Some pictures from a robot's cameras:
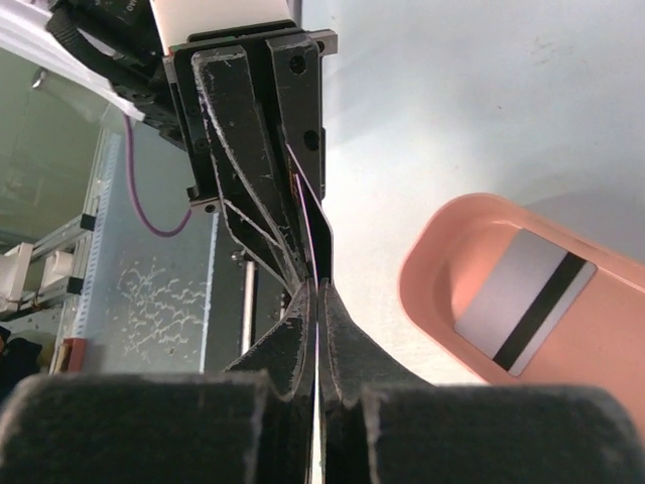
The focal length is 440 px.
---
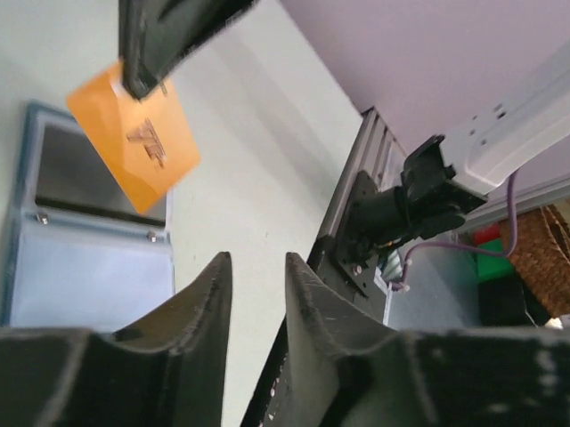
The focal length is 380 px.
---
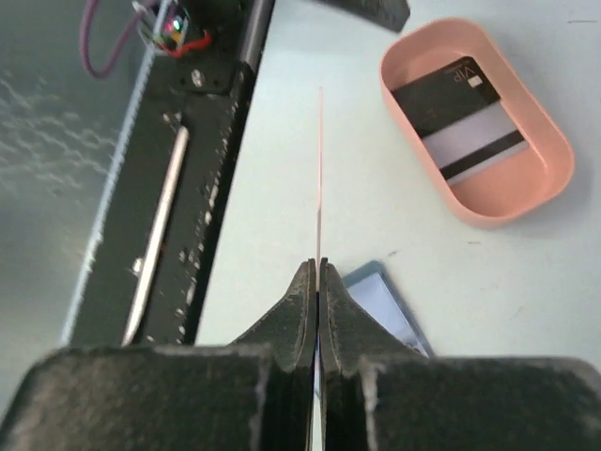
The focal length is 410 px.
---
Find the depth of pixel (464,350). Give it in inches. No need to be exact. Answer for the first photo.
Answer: 11 in
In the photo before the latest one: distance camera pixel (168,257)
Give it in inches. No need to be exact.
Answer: 10 in
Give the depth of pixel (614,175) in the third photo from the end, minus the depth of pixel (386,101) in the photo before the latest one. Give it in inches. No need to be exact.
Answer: -18 in
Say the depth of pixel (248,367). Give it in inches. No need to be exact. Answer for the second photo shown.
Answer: 12 in
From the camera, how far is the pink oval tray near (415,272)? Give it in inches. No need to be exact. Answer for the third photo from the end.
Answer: 12 in
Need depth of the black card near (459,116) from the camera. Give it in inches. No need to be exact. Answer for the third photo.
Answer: 15 in
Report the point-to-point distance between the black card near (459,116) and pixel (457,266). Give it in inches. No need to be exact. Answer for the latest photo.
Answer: 5 in
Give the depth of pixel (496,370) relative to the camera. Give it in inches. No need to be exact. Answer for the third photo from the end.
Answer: 11 in
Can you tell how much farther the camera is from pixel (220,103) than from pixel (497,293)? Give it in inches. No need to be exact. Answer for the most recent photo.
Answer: 4 in
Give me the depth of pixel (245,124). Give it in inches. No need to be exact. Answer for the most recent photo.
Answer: 17 in
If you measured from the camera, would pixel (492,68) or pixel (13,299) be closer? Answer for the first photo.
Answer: pixel (492,68)
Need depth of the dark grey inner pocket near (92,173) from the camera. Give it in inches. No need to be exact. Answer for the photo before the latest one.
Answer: 9 in
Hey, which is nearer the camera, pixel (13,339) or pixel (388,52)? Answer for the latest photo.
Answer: pixel (388,52)
